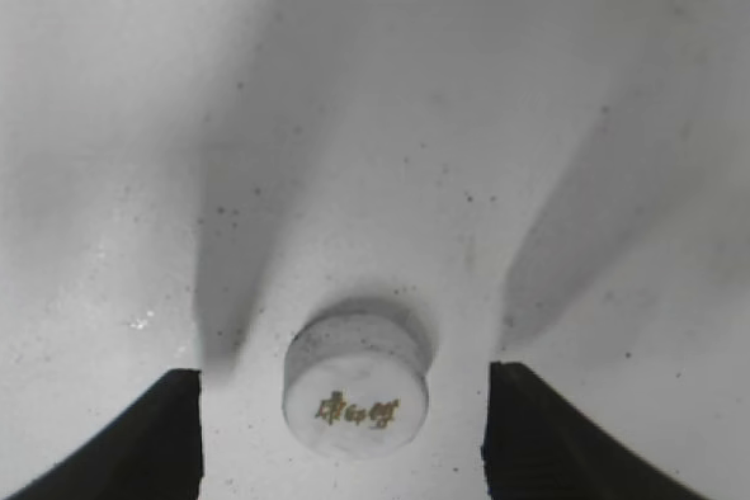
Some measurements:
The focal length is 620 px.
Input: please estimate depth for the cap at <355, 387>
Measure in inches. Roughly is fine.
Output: about 5 inches
